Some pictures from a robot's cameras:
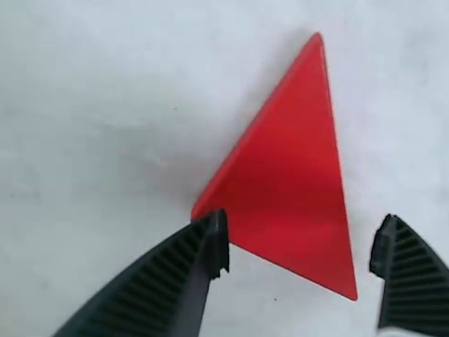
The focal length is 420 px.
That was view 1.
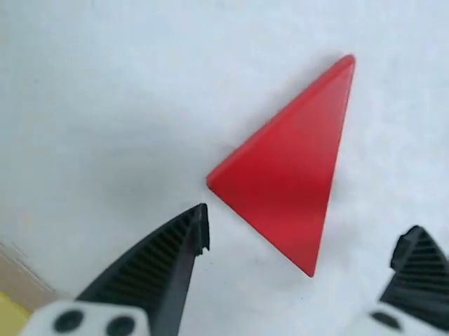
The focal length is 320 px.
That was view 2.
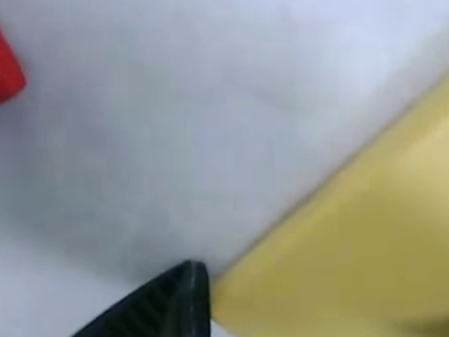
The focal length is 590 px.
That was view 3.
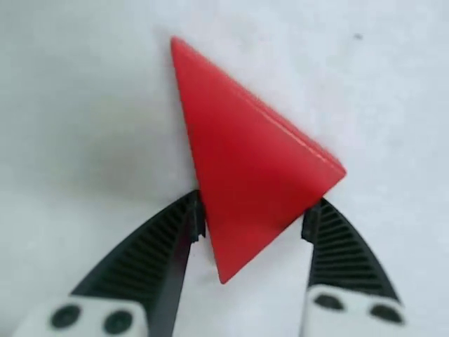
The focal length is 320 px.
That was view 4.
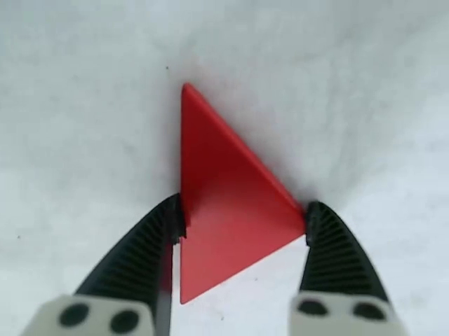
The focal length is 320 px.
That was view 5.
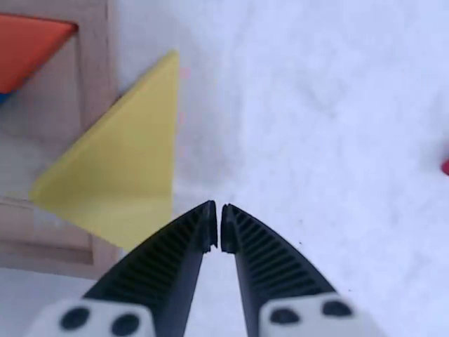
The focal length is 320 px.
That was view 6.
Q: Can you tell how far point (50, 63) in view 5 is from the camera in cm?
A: 10 centimeters.
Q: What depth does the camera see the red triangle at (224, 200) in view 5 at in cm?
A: 12 centimeters.
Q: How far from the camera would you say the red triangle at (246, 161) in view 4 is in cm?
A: 10 centimeters.
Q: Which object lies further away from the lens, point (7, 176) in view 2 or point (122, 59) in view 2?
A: Point (7, 176) in view 2.
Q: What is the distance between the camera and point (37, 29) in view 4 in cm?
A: 9 centimeters.
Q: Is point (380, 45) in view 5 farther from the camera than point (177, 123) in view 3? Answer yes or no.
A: No.
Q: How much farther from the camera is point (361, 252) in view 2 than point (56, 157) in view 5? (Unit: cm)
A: 4 centimeters.
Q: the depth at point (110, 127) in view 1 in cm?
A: 13 centimeters.
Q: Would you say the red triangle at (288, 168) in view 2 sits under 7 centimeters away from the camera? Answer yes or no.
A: No.
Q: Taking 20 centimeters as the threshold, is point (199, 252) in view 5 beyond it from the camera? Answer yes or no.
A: No.
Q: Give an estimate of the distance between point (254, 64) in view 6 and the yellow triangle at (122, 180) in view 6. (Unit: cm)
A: 7 centimeters.
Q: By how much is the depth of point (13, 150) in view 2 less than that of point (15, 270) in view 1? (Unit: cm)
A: 3 centimeters.
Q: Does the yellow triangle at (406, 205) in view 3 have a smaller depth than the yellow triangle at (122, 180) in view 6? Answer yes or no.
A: Yes.
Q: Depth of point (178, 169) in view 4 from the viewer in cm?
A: 11 centimeters.
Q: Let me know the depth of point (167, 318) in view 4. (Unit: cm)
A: 9 centimeters.
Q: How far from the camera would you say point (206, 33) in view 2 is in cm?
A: 11 centimeters.
